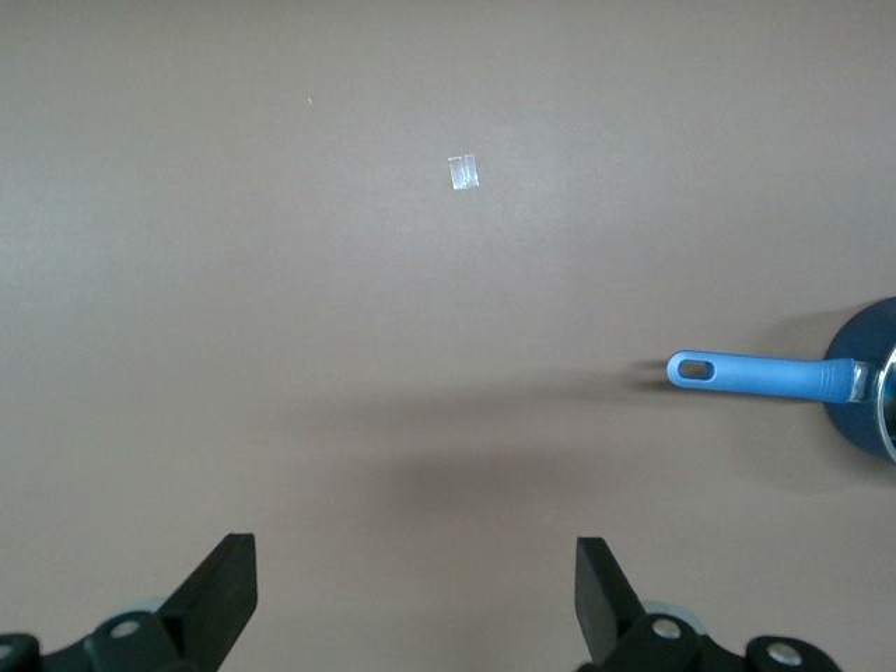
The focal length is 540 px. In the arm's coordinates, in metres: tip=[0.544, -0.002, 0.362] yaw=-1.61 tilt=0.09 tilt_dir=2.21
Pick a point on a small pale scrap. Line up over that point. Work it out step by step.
Small pale scrap: pixel (465, 178)
Spot straight below the gripper: (468, 351)
Gap right in the image ≈ 0.001 m
Gap up in the image ≈ 0.163 m
Image right, in the arm's axes = (cos(yaw), sin(yaw)) = (cos(-1.61), sin(-1.61)) = (-0.039, -0.999)
Image up, in the arm's axes = (-sin(yaw), cos(yaw)) = (0.999, -0.039)
Move = gap right * image right + gap up * image up = 0.001 * (-0.039, -0.999) + 0.163 * (0.999, -0.039) = (0.163, -0.007) m
New position = tip + move = (0.544, -0.002) + (0.163, -0.007) = (0.707, -0.009) m
Length of the move = sqrt(0.163^2 + (-0.007)^2) = 0.163 m
Lined up already (within 0.02 m)? 0.163 >= 0.02, so no
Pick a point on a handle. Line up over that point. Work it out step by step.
Handle: pixel (720, 371)
Spot straight below the gripper: (468, 351)
Gap right in the image ≈ 0.206 m
Gap up in the image ≈ -0.005 m
Image right, in the arm's axes = (cos(yaw), sin(yaw)) = (cos(-1.61), sin(-1.61)) = (-0.039, -0.999)
Image up, in the arm's axes = (-sin(yaw), cos(yaw)) = (0.999, -0.039)
Move = gap right * image right + gap up * image up = 0.206 * (-0.039, -0.999) + (-0.005) * (0.999, -0.039) = (-0.013, -0.206) m
New position = tip + move = (0.544, -0.002) + (-0.013, -0.206) = (0.531, -0.208) m
Length of the move = sqrt((-0.013)^2 + (-0.206)^2) = 0.206 m
Lined up already (within 0.02 m)? 0.206 >= 0.02, so no
